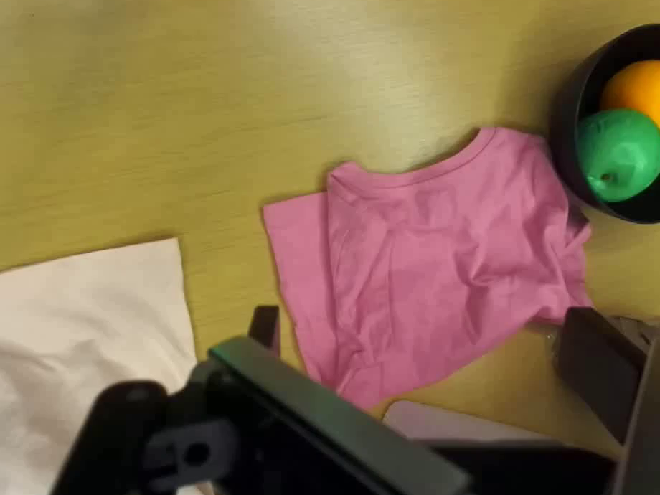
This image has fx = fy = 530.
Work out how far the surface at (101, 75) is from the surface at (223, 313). 20.6 cm
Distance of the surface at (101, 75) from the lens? 39.2 cm
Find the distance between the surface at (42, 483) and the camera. 41.0 cm
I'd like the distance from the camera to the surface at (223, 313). 44.0 cm
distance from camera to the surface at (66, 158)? 39.1 cm
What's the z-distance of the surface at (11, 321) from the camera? 38.8 cm
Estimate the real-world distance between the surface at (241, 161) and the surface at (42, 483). 29.8 cm
